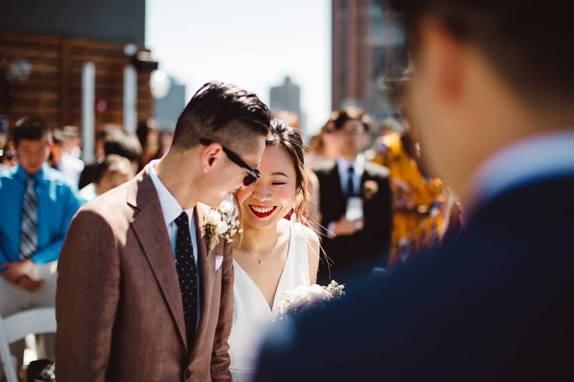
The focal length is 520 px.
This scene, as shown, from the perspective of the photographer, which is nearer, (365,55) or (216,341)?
(216,341)

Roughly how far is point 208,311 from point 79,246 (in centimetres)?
53

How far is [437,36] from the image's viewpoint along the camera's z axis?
64 cm

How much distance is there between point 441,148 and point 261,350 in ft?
1.14

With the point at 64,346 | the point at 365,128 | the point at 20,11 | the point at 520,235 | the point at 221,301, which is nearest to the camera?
the point at 520,235

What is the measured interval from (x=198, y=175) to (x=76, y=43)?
33.4ft

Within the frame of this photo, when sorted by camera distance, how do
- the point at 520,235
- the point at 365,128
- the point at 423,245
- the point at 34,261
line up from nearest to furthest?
the point at 520,235 < the point at 423,245 < the point at 34,261 < the point at 365,128

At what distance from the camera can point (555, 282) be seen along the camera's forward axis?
0.52 m

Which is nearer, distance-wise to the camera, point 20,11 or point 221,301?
point 221,301

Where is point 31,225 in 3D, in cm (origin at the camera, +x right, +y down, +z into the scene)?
(-215, 29, 438)

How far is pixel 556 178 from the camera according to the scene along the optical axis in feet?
1.74

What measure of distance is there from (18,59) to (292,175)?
9.43 m

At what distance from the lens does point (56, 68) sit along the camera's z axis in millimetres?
10711

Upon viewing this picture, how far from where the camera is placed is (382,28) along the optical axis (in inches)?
31.0

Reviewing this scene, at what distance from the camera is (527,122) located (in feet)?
1.93

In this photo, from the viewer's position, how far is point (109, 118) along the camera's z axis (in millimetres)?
11391

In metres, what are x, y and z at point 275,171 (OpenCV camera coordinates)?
(-0.06, -0.10, 2.65)

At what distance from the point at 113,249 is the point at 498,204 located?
1.37 metres

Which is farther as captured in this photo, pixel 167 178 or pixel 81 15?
pixel 81 15

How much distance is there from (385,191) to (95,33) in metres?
8.29

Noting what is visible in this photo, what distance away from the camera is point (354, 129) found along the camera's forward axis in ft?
17.7

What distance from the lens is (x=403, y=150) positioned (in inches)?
220

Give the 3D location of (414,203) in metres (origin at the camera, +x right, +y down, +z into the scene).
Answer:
(1.35, 0.14, 5.48)
